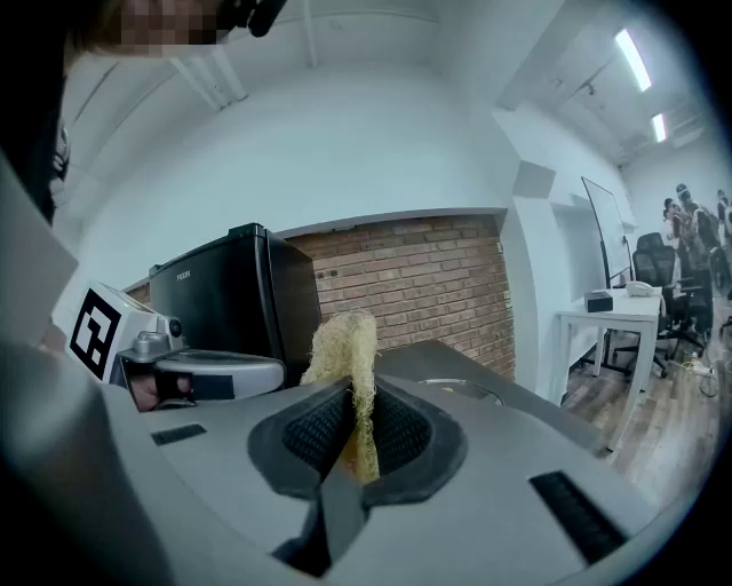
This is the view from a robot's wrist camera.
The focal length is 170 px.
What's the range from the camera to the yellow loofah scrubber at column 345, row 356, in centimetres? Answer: It's roughly 11.7 centimetres from the lens.
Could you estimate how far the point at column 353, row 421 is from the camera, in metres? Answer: Looks like 0.100 metres.
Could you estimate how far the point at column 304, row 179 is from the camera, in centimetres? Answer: About 75.6 centimetres from the camera.
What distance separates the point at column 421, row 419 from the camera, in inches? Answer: 2.3 inches, roughly.
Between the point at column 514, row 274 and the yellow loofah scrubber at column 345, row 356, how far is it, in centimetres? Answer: The distance is about 121.9 centimetres.
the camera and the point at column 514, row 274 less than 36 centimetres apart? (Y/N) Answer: N.
